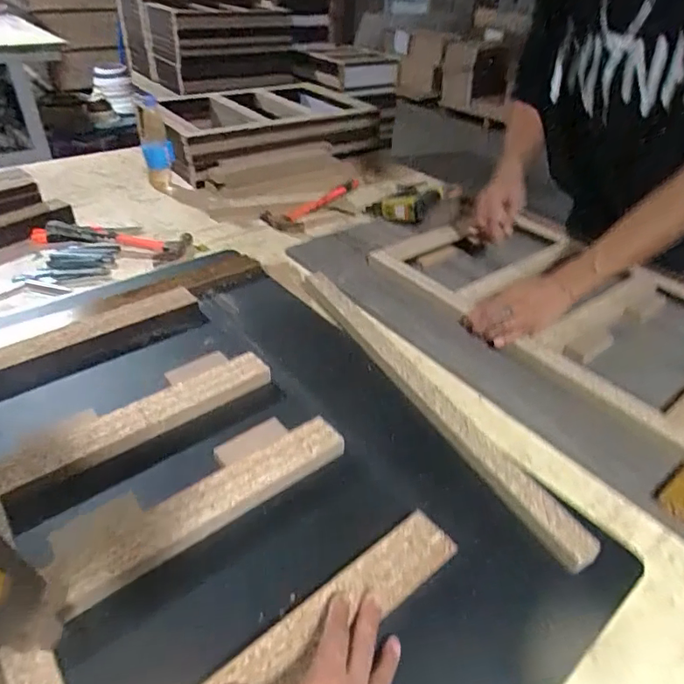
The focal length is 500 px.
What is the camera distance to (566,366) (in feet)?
2.26

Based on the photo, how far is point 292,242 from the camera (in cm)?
101.8

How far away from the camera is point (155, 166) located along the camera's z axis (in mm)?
1197

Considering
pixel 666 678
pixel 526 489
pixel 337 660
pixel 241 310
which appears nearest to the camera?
pixel 337 660

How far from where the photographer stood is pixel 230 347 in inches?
28.38

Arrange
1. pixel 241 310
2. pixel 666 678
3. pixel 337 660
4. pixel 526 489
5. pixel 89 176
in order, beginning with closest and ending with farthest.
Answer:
pixel 337 660 < pixel 666 678 < pixel 526 489 < pixel 241 310 < pixel 89 176

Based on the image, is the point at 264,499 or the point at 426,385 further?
the point at 426,385

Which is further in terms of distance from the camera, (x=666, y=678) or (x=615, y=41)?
(x=615, y=41)

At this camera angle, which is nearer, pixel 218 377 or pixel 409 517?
pixel 409 517

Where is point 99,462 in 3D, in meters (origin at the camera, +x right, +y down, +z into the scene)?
(-0.260, 0.129, 0.536)

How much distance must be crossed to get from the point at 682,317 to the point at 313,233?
2.296 feet

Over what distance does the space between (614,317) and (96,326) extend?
2.596 feet

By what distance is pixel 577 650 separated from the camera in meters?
0.41

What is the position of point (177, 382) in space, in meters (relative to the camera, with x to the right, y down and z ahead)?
(-0.205, 0.050, 0.621)

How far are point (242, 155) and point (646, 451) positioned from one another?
40.95 inches

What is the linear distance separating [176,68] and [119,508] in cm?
237.9

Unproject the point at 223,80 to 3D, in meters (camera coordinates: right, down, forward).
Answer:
(-0.564, -1.243, 2.384)

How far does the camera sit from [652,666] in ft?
1.39

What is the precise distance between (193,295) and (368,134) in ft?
2.94

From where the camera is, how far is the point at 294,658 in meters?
0.39

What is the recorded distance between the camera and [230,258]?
0.91 metres

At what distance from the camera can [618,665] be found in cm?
42.3

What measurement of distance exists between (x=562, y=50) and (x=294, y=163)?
619 mm
